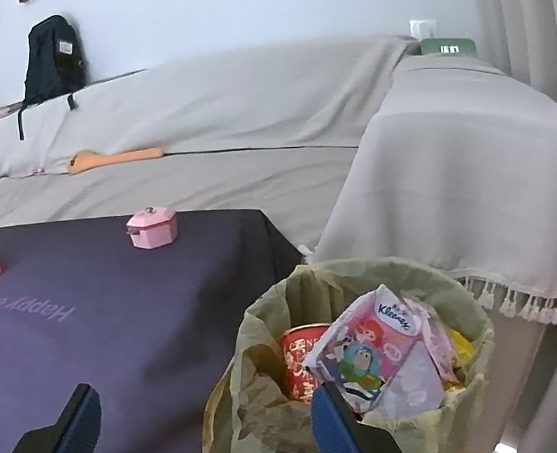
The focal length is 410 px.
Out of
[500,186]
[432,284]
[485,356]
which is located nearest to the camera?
[485,356]

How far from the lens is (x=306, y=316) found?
1.358 feet

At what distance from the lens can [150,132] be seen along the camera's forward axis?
1.250m

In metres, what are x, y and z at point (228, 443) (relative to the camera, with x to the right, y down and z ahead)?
(-0.032, 0.155, 0.269)

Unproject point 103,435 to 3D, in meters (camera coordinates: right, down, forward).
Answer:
(-0.115, 0.140, 0.235)

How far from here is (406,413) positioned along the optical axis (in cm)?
29.0

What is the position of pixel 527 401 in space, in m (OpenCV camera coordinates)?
(0.430, 0.264, 0.559)

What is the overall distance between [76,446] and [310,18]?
1355 millimetres

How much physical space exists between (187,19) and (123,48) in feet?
0.976

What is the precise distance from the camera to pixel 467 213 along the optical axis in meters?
0.454

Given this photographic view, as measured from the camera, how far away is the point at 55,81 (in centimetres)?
137.8

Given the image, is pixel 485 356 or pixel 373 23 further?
pixel 373 23

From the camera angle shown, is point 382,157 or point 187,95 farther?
point 187,95

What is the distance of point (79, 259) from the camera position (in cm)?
52.5

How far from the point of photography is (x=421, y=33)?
3.668 feet

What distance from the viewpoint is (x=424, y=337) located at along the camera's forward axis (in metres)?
0.334

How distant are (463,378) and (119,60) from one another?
1.587 metres

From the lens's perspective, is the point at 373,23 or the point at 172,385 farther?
the point at 373,23

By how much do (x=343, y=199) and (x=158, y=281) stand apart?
234mm

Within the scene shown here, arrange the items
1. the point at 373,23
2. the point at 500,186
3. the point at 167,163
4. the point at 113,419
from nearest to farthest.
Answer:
the point at 113,419, the point at 500,186, the point at 167,163, the point at 373,23

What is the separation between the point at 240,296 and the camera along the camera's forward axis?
453 millimetres

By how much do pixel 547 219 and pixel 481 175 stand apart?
0.321 feet

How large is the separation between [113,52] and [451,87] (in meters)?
1.365
